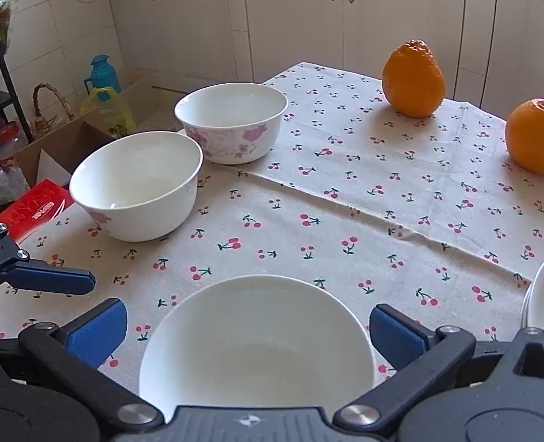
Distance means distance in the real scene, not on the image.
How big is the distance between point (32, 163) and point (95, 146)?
206 mm

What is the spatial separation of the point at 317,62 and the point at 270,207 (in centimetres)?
101.9

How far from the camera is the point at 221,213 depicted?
32.0 cm

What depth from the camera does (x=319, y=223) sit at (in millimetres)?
308

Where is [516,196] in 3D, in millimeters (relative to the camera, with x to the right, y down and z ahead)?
(246, -24, 322)

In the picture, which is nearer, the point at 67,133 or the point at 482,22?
the point at 482,22

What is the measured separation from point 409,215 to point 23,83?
1723 millimetres

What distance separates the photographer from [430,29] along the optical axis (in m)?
0.897

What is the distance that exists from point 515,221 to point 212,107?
0.329 meters

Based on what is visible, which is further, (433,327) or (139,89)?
(139,89)

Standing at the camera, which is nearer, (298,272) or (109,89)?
(298,272)

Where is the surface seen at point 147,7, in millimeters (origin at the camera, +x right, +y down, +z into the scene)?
(-543, -953, 1431)

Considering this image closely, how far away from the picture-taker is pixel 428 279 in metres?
0.257

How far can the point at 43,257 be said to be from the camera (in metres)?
0.290

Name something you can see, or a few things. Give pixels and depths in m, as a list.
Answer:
- red box (33, 208): 0.573 m

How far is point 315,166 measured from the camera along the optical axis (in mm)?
367

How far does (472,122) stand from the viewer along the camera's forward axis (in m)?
0.427

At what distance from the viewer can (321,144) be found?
15.53 inches
